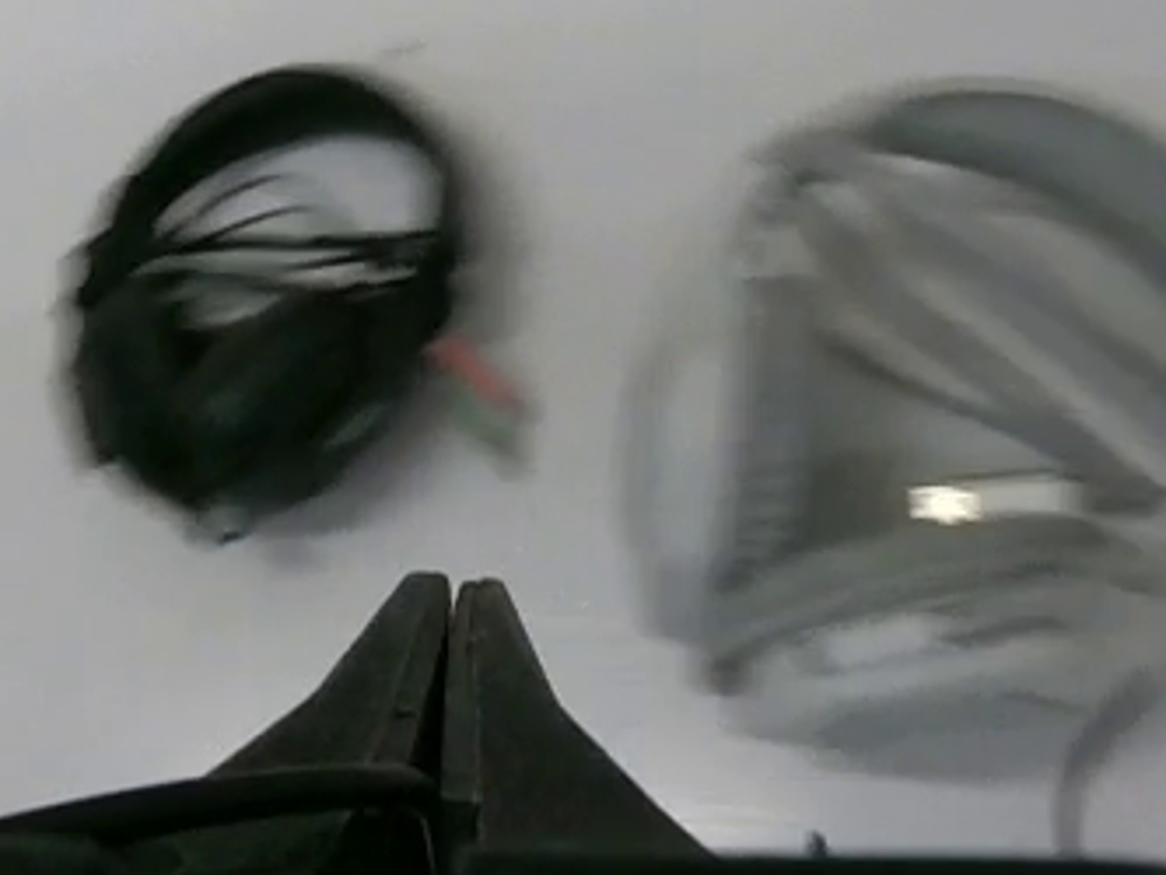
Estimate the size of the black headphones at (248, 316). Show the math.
Real size ≈ 18.1 cm
Opposite edges: (145, 487), (384, 92)
Size in pixels = √((384 - 145)² + (487 - 92)²) = 462 px
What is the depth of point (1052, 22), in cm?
49.4
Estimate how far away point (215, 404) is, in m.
0.470
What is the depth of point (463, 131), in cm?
56.3
